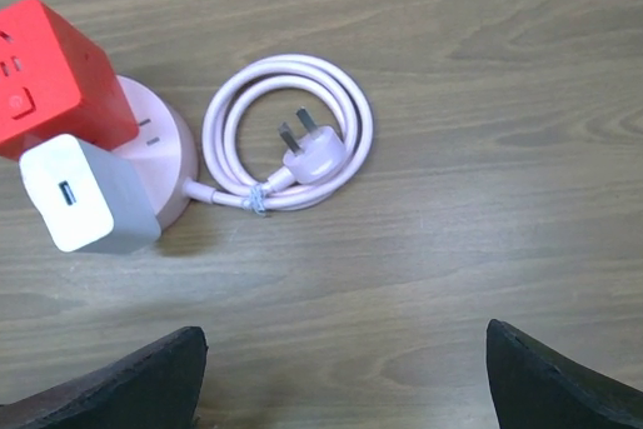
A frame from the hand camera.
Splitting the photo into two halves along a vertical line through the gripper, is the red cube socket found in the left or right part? left
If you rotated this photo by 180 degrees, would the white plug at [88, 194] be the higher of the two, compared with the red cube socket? yes
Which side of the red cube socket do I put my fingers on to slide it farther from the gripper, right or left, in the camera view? right
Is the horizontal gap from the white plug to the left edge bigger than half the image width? no
